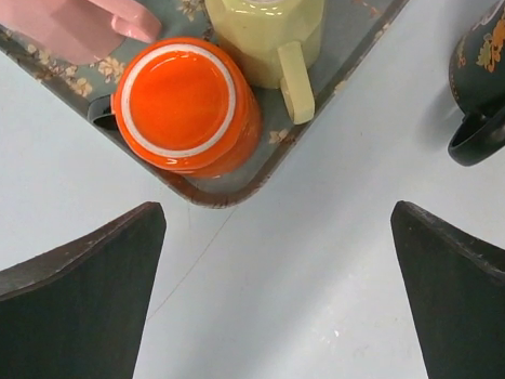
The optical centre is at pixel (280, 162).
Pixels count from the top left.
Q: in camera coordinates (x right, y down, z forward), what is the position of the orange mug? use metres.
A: -0.059, -0.033, 0.258
